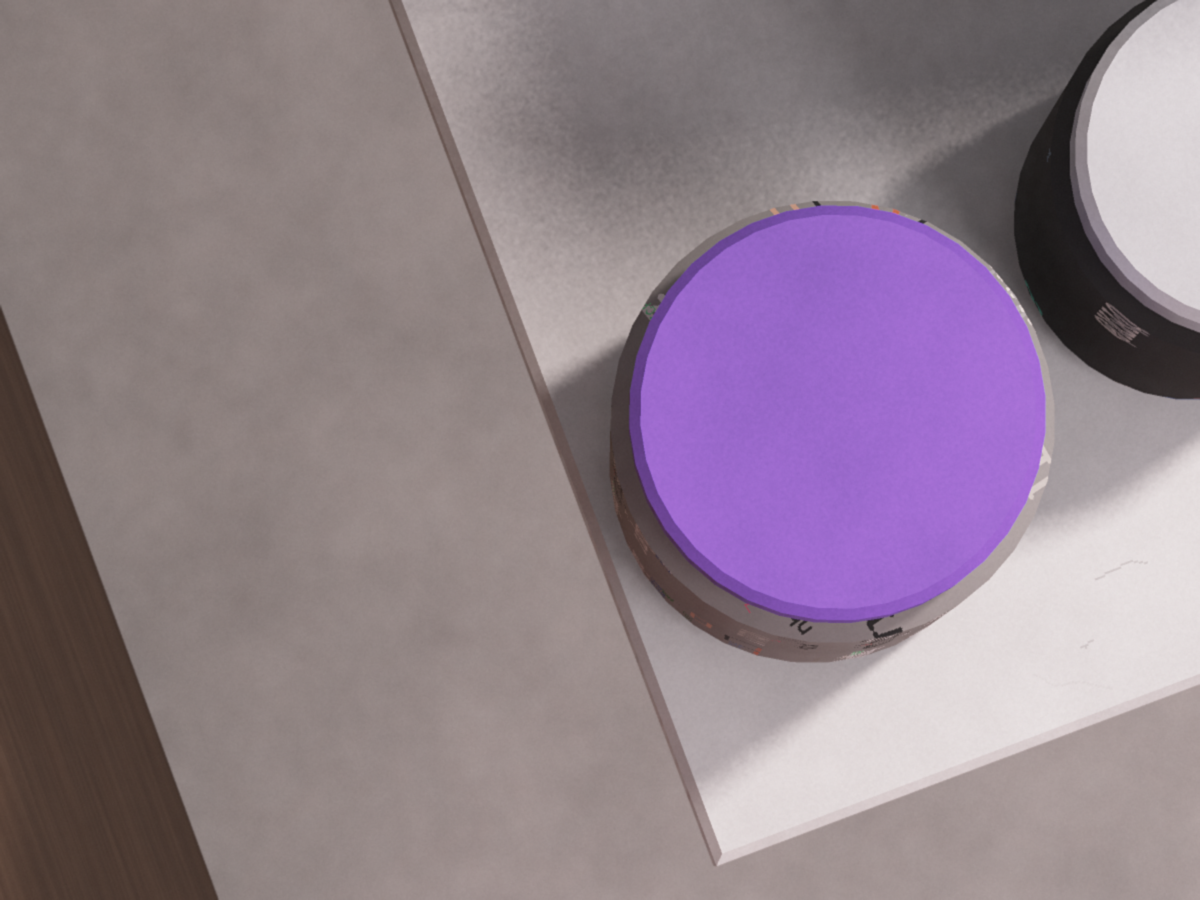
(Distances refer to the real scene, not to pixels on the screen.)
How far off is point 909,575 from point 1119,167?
0.09 meters

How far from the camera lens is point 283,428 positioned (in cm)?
183.9

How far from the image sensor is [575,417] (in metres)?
1.02

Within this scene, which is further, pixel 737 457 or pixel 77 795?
pixel 77 795

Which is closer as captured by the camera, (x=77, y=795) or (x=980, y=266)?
(x=980, y=266)

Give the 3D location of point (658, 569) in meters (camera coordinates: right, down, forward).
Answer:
(0.011, 0.023, 0.947)

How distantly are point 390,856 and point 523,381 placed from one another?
18.2cm

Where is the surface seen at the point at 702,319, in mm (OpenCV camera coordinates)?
(19, -24, 901)

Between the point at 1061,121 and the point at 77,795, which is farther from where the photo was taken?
the point at 77,795

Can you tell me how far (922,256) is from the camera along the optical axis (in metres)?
0.90

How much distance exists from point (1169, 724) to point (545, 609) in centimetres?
23.4

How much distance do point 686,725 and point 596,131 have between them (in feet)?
0.41

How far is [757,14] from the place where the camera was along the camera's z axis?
102.4cm

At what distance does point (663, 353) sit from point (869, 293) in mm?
39

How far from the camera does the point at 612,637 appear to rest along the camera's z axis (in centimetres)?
183.3

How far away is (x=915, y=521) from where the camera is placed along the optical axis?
898 mm

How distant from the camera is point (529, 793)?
5.997 ft

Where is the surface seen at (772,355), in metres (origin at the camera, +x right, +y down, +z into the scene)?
(0.031, -0.017, 0.901)

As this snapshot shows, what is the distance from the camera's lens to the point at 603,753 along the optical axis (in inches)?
72.02

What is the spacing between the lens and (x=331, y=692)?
1.83 m

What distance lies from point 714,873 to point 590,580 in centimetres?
11.7
